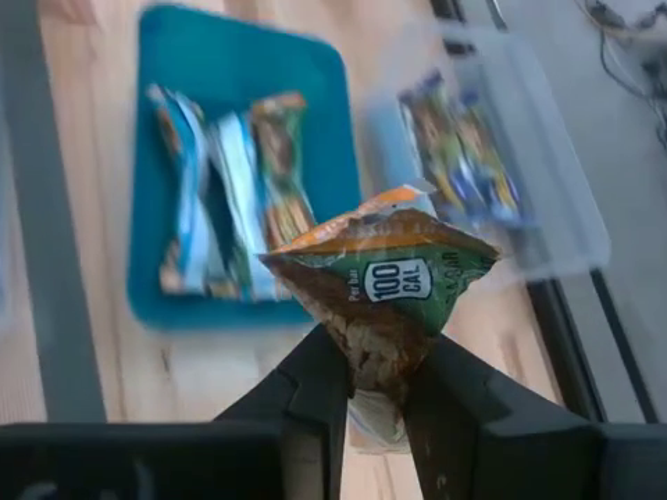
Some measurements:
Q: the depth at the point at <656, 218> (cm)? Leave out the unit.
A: 218.7
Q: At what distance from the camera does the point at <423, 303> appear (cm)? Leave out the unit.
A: 8.0
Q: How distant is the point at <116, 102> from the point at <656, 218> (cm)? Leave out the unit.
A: 254.5
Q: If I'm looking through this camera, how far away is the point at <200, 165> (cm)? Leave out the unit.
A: 27.2
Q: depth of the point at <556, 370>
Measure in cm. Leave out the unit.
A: 37.8
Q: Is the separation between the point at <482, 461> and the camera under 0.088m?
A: Yes.
